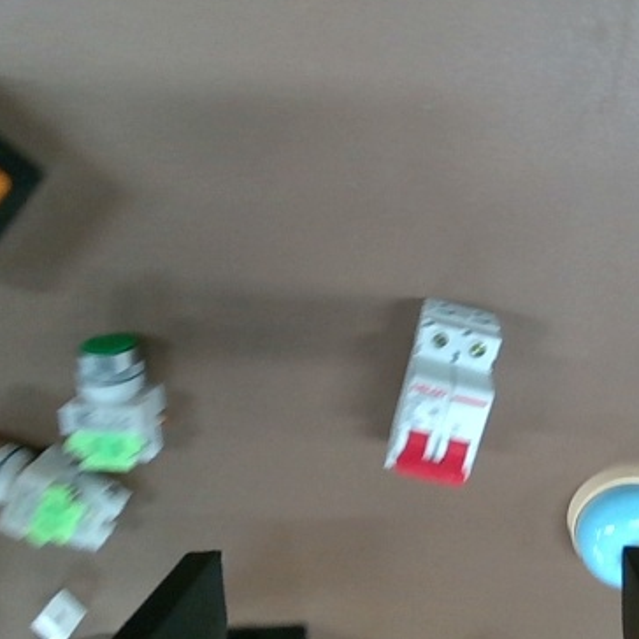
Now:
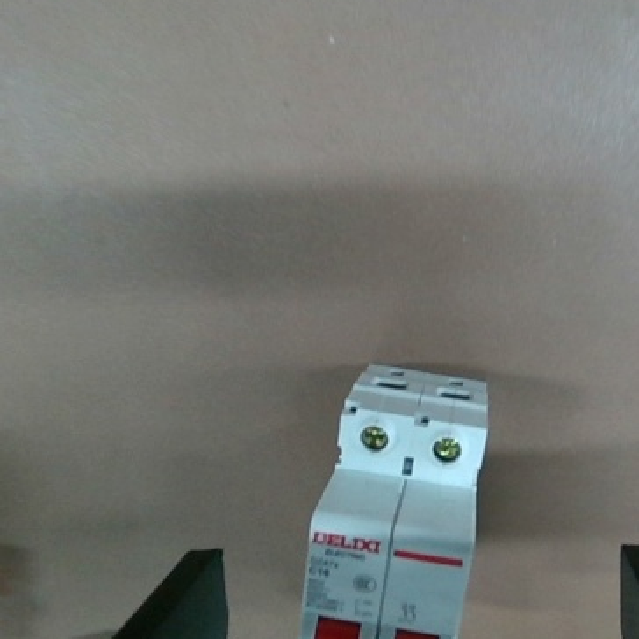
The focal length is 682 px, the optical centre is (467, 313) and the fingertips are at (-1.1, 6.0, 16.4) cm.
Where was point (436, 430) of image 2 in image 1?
[473, 339]
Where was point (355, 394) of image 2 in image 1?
[427, 314]
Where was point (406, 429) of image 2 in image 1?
[458, 336]
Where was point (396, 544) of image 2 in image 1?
[453, 393]
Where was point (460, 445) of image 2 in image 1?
[486, 347]
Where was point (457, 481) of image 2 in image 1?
[481, 367]
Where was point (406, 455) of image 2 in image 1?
[456, 350]
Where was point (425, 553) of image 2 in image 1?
[467, 399]
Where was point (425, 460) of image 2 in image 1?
[466, 354]
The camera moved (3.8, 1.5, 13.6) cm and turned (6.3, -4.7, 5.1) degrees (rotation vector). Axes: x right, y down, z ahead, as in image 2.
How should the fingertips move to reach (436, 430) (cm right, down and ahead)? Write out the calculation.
Same point in image 1: (473, 339)
Lens distortion: small
With the camera's turn undone = (473, 339) rotated by (-6.3, 4.7, -5.1) degrees = (535, 412)
Disparity in x = 535 - 436 = 99 px
Pixels from centre = 535 - 467 = 68 px
Depth = (focal length * move right - pixels from centre * move ahead) / disparity = (682 * 3.8 - 68 * 13.6) / 99 = (2591.6 - 924.8) / 99 = 1666.8 / 99 = 16.8 cm
Right of the camera = (x - centre x) * depth / focal length = (436 - 467) * 16.8 / 682 = -0.8 cm
Down from the camera = (y - centre y) * depth / focal length = (430 - 313) * 16.8 / 682 = 2.9 cm
From the fingertips = (right, down, depth) - fingertips = (-0.8, 2.9, 16.8) - (-1.1, 6.0, 16.4) = (0.3, -3.1, 0.4) cm
Between the fingers? no
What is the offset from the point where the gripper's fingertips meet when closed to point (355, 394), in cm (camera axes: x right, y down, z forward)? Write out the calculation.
Same point in image 1: (427, 314)
Lens distortion: small
With the camera's turn undone = (427, 314) rotated by (-6.3, 4.7, -5.1) degrees = (487, 390)
Disparity in x = 487 - 355 = 132 px
Pixels from centre = 487 - 467 = 20 px
Depth = (focal length * move right - pixels from centre * move ahead) / disparity = (682 * 3.8 - 20 * 13.6) / 132 = (2591.6 - 272) / 132 = 2319.6 / 132 = 17.6 cm
Right of the camera = (x - centre x) * depth / focal length = (355 - 467) * 17.6 / 682 = -2.9 cm
Down from the camera = (y - centre y) * depth / focal length = (394 - 313) * 17.6 / 682 = 2.1 cm
From the fingertips = (right, down, depth) - fingertips = (-2.9, 2.1, 17.6) - (-1.1, 6.0, 16.4) = (-1.8, -3.9, 1.2) cm
Between the fingers? no
